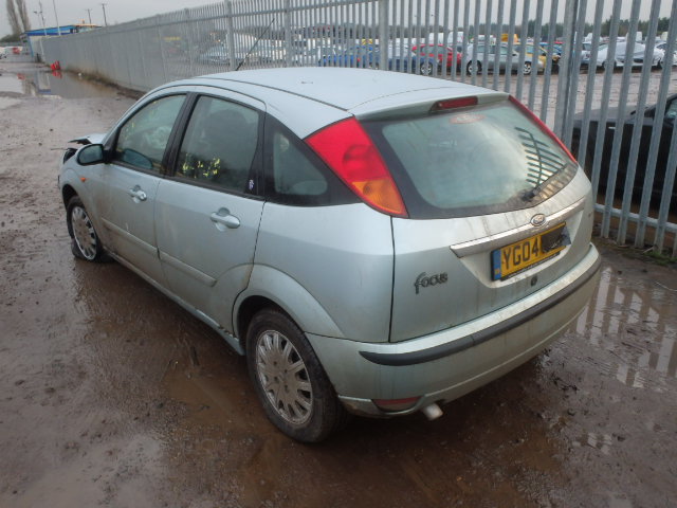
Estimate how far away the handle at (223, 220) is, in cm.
233.4
